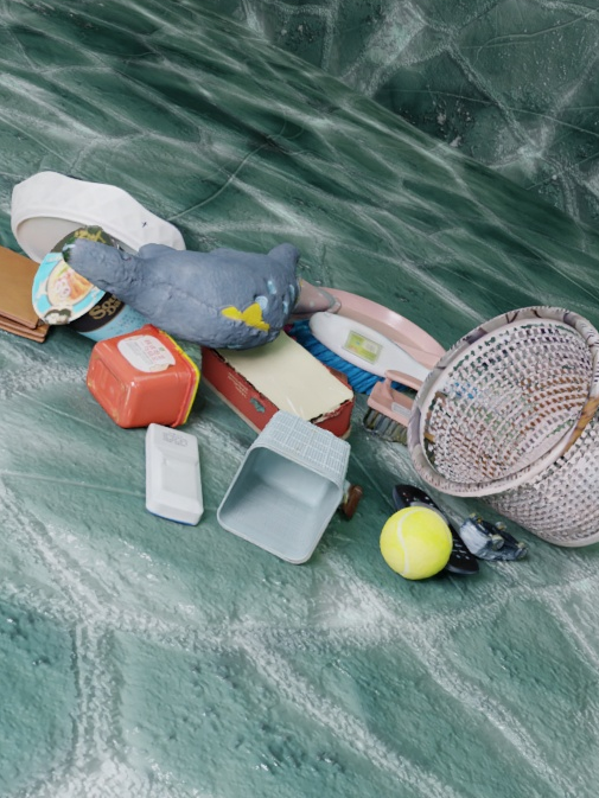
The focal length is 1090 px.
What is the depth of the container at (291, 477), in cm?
97.8
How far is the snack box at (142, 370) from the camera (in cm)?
103.7
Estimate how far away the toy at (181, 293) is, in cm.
106.4
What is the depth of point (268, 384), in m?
1.093
